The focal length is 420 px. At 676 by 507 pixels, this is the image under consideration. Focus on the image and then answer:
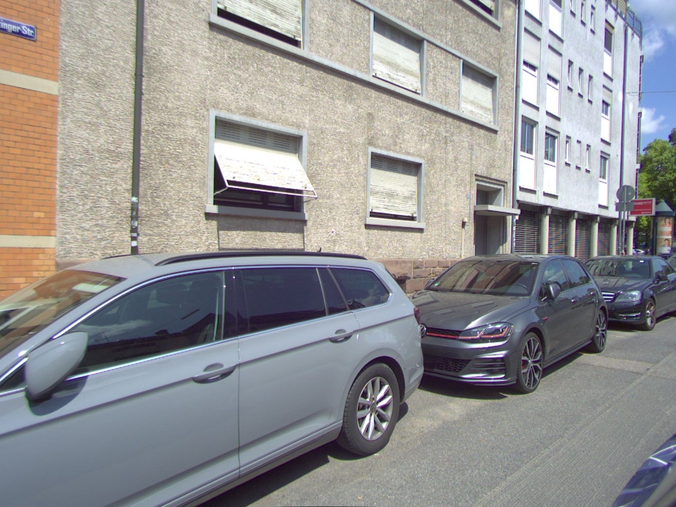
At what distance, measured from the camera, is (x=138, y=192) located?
19.7ft

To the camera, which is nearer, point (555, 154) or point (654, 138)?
point (555, 154)

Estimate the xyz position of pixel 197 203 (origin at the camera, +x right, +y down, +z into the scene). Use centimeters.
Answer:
(-227, -79, 669)

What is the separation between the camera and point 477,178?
12195 millimetres

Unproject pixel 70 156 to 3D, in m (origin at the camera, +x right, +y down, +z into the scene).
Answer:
(-3.61, -1.27, 5.53)

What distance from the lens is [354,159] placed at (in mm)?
8908

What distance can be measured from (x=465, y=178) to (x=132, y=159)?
863cm

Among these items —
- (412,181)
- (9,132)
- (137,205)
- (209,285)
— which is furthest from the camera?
(412,181)

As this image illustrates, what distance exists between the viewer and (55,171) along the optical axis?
5423mm

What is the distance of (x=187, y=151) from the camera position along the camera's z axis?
657 cm

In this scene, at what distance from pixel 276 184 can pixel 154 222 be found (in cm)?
207

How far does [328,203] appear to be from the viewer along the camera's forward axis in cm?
851

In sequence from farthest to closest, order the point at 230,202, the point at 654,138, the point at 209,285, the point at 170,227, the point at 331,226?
1. the point at 654,138
2. the point at 331,226
3. the point at 230,202
4. the point at 170,227
5. the point at 209,285

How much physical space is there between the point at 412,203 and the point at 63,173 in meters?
7.34

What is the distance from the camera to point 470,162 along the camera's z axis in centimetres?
1178

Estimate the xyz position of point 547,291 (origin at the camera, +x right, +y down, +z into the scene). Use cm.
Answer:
(243, 42, 496)

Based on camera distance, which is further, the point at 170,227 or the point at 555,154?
the point at 555,154

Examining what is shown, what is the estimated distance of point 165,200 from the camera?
6380mm

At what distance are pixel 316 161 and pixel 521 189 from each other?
8.49 meters

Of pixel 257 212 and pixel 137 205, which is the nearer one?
pixel 137 205

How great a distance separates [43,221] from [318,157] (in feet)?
15.5

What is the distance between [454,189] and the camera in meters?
11.4

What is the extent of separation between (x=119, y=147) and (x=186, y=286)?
4650 mm
